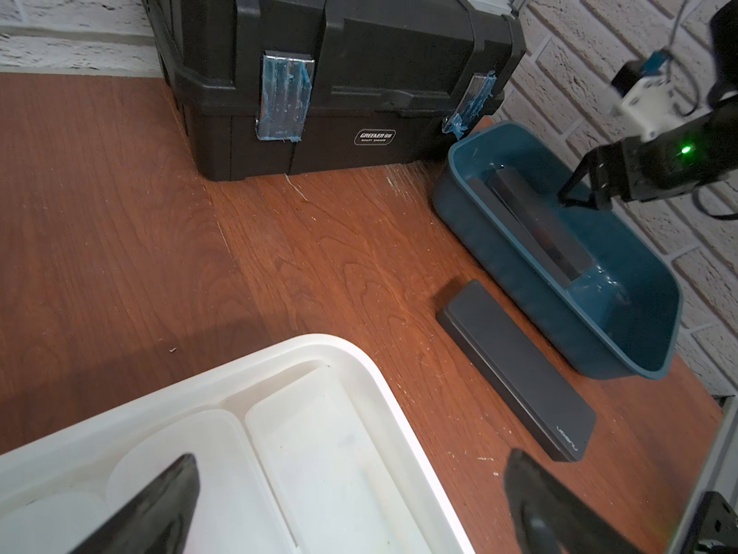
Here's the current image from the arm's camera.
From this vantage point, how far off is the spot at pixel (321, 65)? Approx. 0.27m
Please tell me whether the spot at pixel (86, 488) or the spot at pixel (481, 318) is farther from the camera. The spot at pixel (481, 318)
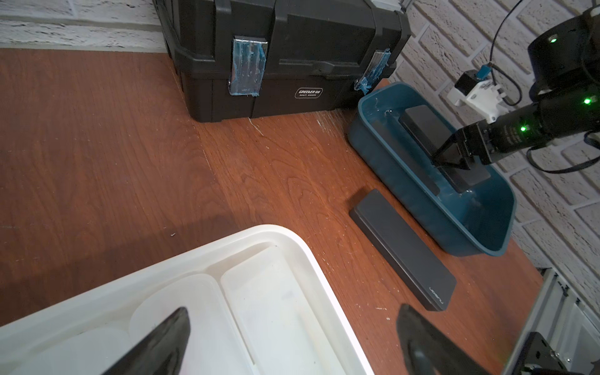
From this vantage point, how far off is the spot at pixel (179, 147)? Approx. 0.32m
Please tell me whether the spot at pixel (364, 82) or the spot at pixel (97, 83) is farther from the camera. The spot at pixel (364, 82)
